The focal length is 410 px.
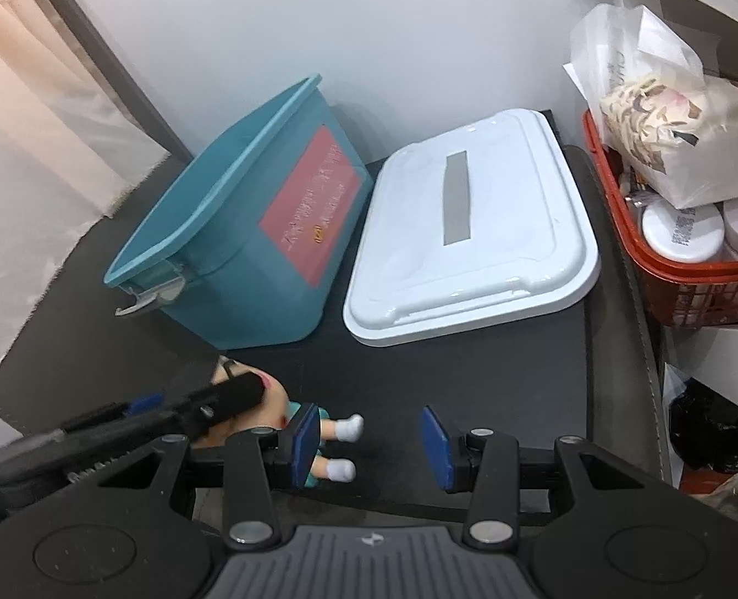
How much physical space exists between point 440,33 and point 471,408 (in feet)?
1.22

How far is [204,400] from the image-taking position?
16.5 centimetres

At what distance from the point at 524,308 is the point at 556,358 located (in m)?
0.04

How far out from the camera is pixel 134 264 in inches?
11.43

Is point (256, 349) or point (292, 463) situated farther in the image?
point (256, 349)

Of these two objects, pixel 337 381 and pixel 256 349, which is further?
pixel 256 349

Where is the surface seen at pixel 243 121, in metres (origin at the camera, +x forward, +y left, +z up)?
(0.468, 0.159, 0.227)

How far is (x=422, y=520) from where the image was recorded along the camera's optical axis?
23.6 cm

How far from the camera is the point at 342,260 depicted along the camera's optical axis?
40.6 cm

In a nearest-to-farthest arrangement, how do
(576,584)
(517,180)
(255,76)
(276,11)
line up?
1. (576,584)
2. (517,180)
3. (276,11)
4. (255,76)

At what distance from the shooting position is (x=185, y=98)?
0.50 meters

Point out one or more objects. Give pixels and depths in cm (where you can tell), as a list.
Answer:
- dark desk [488,384]: 23.9 cm
- red mesh basket [719,280]
- patterned bag [697,132]: 13.4 cm

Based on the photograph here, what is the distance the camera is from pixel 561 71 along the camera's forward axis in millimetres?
353

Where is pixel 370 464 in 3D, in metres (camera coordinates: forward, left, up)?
(0.246, -0.001, -0.105)

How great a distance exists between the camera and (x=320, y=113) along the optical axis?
0.39 meters

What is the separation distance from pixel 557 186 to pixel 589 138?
4.9cm

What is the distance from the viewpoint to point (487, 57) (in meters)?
0.37

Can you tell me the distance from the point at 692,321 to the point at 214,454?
0.28m
